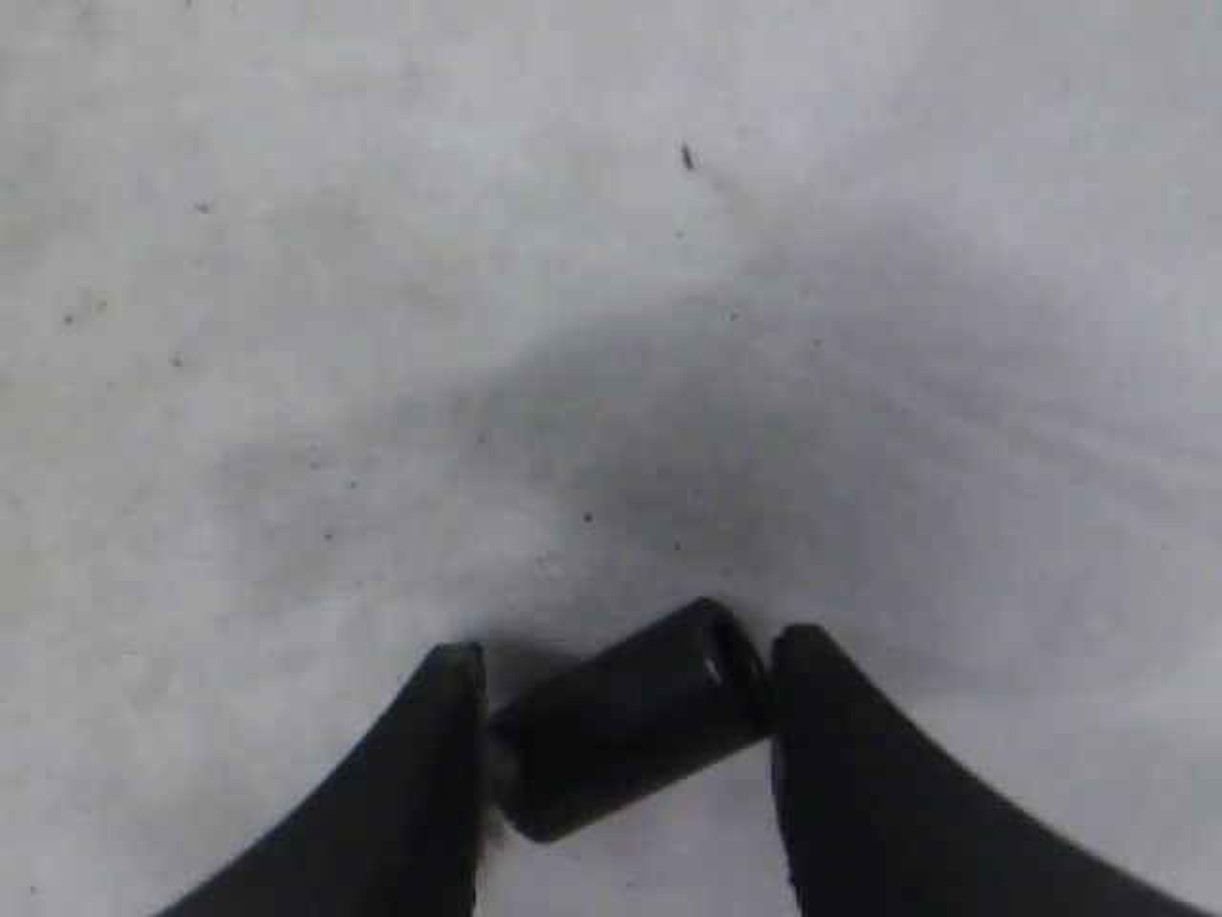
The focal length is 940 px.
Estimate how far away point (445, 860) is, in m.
0.09
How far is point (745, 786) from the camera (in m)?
0.13
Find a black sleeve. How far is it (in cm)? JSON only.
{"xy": [613, 744], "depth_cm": 11.4}
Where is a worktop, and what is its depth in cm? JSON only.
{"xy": [573, 230], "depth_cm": 9.8}
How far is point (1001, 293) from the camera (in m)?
0.10
